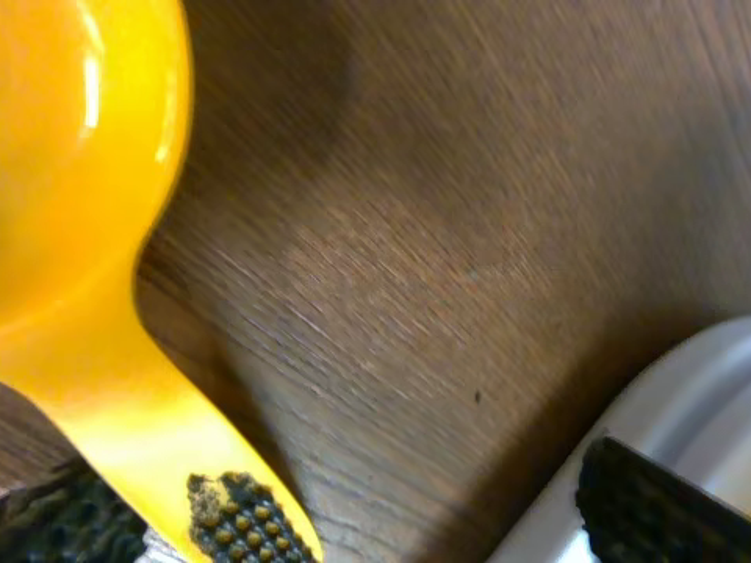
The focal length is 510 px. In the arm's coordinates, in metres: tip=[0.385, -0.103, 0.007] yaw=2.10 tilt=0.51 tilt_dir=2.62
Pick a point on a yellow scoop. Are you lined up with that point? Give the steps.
Yellow scoop: pixel (35, 100)
Going straight down, the gripper lands at: (330, 412)
Error right in the image ~ -0.048 m
Error up in the image ~ 0.062 m
Image right, in the arm's axes = (cos(yaw), sin(yaw)) = (cos(2.10), sin(2.10)) = (-0.505, 0.863)
Image up, in the arm's axes = (-sin(yaw), cos(yaw)) = (-0.863, -0.505)
Move = error right * image right + error up * image up = -0.048 * (-0.505, 0.863) + 0.062 * (-0.863, -0.505) = (-0.029, -0.073) m
New position = tip + move = (0.385, -0.103) + (-0.029, -0.073) = (0.356, -0.176) m
Distance to move = sqrt((-0.029)**2 + (-0.073)**2) = 0.079 m
Lined up (within 0.02 m)? 0.079 >= 0.02, so no
